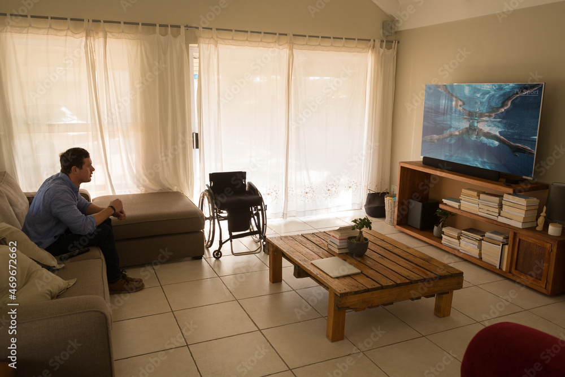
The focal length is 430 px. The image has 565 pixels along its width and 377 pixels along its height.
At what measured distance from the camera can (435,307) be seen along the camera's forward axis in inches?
114

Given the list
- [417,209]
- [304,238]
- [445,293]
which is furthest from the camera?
[417,209]

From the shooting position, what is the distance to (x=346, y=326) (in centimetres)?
277

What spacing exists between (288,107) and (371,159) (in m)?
1.28

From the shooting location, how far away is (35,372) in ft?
5.48

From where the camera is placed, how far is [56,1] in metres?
3.91

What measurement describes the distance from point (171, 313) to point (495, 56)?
3595mm

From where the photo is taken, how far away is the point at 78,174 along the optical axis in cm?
298

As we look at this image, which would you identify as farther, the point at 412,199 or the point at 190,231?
the point at 412,199

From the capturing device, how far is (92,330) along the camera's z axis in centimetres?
175

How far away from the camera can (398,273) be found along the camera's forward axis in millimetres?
2725

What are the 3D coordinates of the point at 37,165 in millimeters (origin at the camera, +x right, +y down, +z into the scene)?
(-2355, -217, 4098)

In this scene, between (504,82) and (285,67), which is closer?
(504,82)

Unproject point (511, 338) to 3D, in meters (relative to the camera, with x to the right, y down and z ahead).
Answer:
(0.80, 0.53, 1.50)

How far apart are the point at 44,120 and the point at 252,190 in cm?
209

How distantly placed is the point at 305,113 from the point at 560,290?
3.03m

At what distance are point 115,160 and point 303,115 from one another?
2122mm

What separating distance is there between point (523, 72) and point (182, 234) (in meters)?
3.30

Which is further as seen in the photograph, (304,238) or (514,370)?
(304,238)

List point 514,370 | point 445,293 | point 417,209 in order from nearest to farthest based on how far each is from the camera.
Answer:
point 514,370 < point 445,293 < point 417,209

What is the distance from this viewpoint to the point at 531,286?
10.8 ft

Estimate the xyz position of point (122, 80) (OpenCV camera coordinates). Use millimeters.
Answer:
(-1585, -1068, 4219)

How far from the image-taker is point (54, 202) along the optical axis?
2.79 m
